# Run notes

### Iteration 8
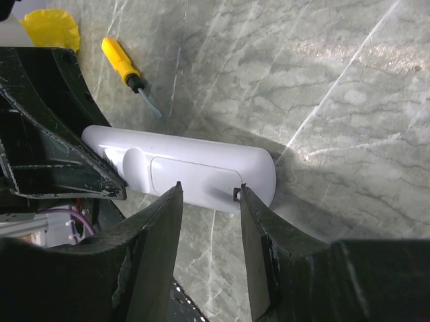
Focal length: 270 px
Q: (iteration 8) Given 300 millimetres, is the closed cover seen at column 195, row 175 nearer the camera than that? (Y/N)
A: Y.

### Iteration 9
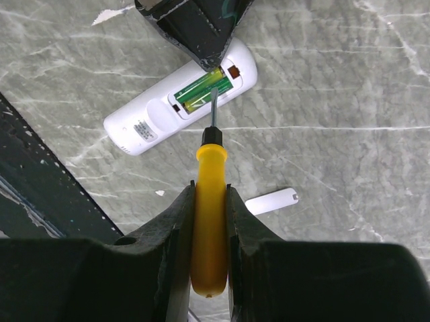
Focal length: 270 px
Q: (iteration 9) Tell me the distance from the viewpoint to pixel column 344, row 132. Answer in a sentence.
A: From where the picture was taken, pixel column 344, row 132 is about 275 millimetres away.

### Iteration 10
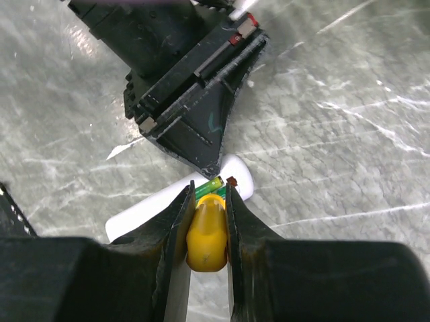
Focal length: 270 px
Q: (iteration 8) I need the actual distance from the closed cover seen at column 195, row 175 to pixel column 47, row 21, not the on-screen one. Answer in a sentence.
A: Pixel column 47, row 21 lies at a distance from the closed cover seen at column 195, row 175 of about 387 millimetres.
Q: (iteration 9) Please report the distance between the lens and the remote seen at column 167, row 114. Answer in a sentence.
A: Along the camera's viewing axis, the remote seen at column 167, row 114 is 226 millimetres out.
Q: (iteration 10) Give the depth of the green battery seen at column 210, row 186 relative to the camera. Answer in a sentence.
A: From where the picture was taken, the green battery seen at column 210, row 186 is about 236 millimetres away.
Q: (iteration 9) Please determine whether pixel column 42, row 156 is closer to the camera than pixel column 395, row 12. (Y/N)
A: N.
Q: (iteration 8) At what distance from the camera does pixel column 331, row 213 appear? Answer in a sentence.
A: The camera sees pixel column 331, row 213 at a depth of 140 millimetres.
